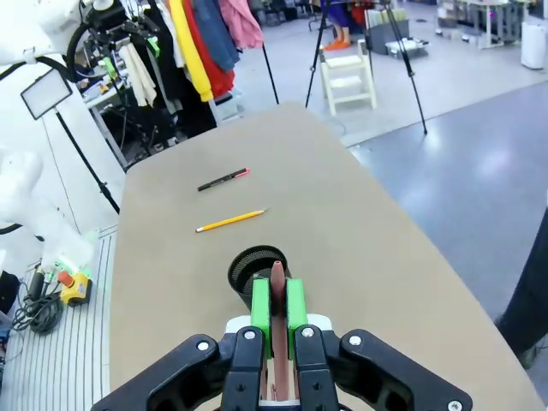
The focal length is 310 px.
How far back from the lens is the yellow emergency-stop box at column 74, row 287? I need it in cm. roughly 73.3 cm
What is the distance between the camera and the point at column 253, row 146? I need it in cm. roughly 82.1 cm
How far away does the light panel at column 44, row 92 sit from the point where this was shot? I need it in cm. roughly 81.2 cm
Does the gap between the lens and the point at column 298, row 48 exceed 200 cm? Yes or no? yes
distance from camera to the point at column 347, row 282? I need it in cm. roughly 47.4 cm
